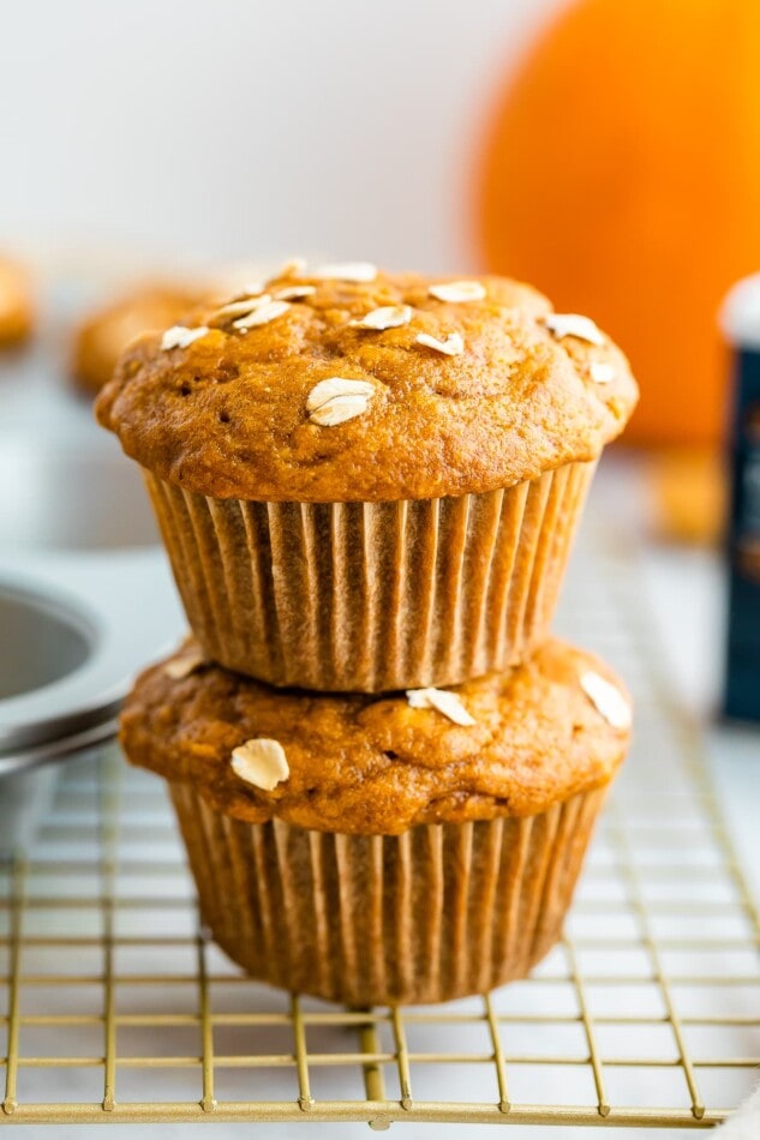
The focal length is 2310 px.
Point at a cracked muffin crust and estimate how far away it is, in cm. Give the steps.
Location: (394, 407)
Edges: (96, 407), (629, 378)
Size in pixels = sqrt((629 - 96)**2 + (407 - 378)**2) = 534 px
Real size ~ 7.5 cm
Depth = focal length * real size / size in pixels = 2310 * 7.5 / 534 = 32.4 cm
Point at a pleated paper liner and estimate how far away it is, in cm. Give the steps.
Location: (372, 582)
Edges: (181, 589), (563, 568)
Size in pixels = sqrt((563 - 181)**2 + (589 - 568)**2) = 383 px
Real size ~ 5.6 cm
Depth = focal length * real size / size in pixels = 2310 * 5.6 / 383 = 33.8 cm
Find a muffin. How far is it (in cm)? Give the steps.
Location: (370, 469)
Edges: (154, 493), (624, 421)
Size in pixels = sqrt((624 - 154)**2 + (493 - 421)**2) = 475 px
Real size ~ 6.8 cm
Depth = focal length * real size / size in pixels = 2310 * 6.8 / 475 = 33.1 cm
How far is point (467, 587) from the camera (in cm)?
33.6
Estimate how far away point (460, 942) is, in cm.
35.0
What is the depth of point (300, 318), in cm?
33.7
